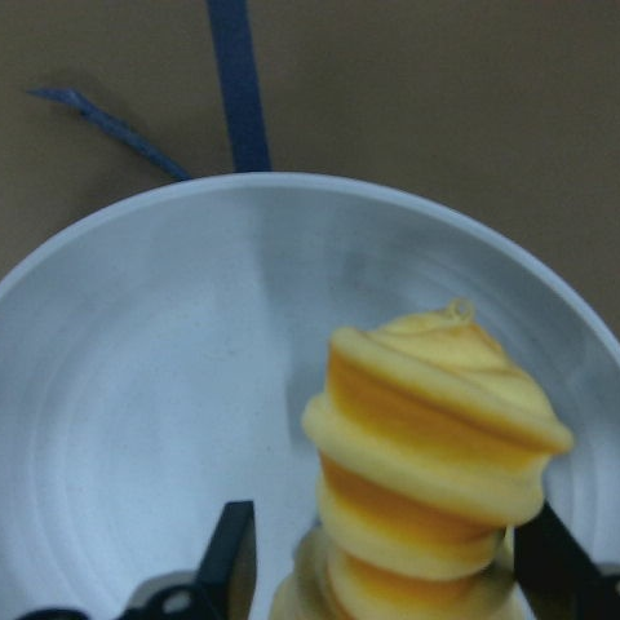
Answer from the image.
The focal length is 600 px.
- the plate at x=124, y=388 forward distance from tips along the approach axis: 1.8 cm.
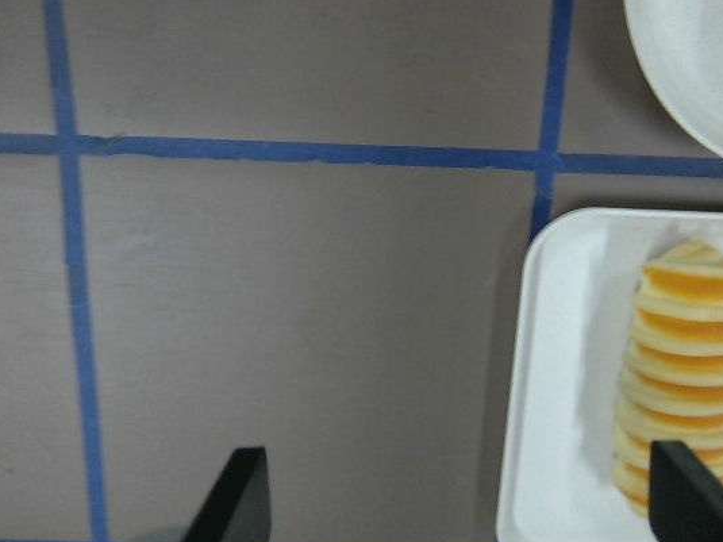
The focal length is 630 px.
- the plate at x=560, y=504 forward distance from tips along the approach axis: 19.2 cm.
